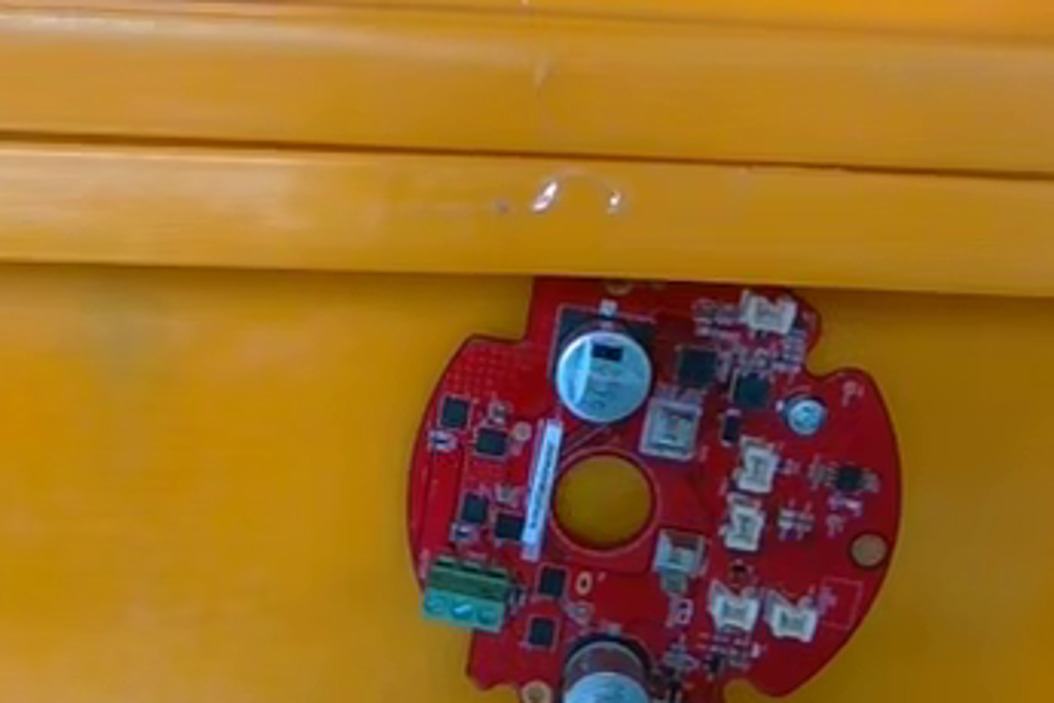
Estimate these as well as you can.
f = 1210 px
> camera to the yellow plastic bin distance pls
Give it in centimeters. A rough figure will do. Tell me briefly.
The camera is 23cm from the yellow plastic bin.
> Tell me how far it is between the green terminal block located at 453,594 and the circuit board located at 774,511. Give it in centimeters. A rough figure will do. Tell me briefly.
My estimate is 6cm.
> To grasp the green terminal block located at 453,594, what opening width is needed (centimeters)? A rough figure will do. Tell me briefly.
About 1cm.
